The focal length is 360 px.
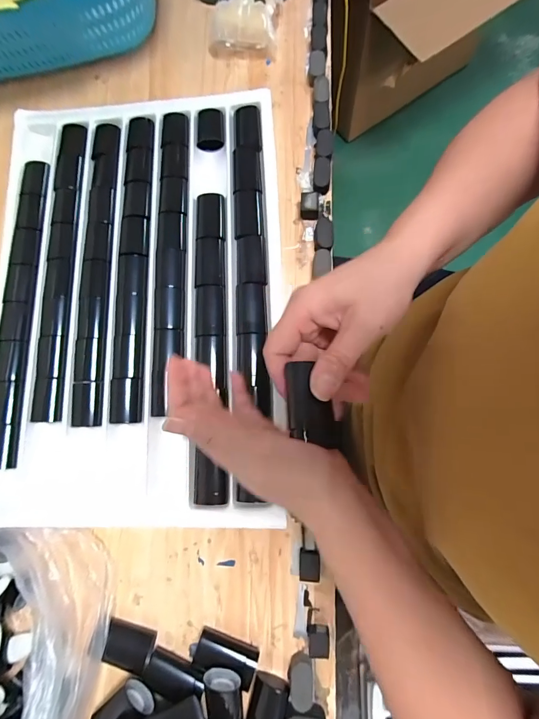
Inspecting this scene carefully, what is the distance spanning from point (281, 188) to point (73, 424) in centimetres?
36.1

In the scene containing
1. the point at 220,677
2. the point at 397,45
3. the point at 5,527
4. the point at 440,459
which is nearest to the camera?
the point at 440,459

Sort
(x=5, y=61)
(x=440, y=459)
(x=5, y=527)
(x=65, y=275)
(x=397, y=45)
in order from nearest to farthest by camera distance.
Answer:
1. (x=440, y=459)
2. (x=5, y=527)
3. (x=65, y=275)
4. (x=5, y=61)
5. (x=397, y=45)

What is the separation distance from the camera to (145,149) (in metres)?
0.437

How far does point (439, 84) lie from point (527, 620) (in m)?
1.569

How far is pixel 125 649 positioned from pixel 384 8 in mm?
1249

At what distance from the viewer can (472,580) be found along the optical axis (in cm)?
18.7

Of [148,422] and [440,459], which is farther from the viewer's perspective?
[148,422]

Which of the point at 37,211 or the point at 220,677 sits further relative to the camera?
the point at 37,211

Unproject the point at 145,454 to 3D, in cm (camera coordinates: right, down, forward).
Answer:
(-12.9, 9.9, 37.5)

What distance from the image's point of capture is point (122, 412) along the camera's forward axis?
1.237ft

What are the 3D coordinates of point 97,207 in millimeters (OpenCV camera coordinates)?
(-208, -183, 426)

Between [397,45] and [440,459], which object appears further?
[397,45]

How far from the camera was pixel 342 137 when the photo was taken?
1.184 metres

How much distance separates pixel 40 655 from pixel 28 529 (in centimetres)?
10.9

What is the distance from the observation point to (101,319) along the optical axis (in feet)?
1.306

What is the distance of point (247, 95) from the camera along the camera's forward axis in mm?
437

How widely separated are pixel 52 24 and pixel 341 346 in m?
0.538

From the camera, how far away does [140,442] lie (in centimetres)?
37.9

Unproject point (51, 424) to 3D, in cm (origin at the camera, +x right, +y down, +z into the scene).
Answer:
(-23.8, 7.0, 39.0)

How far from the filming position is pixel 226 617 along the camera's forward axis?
35.8cm

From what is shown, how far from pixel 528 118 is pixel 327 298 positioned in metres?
0.216

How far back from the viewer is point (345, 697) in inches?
23.06
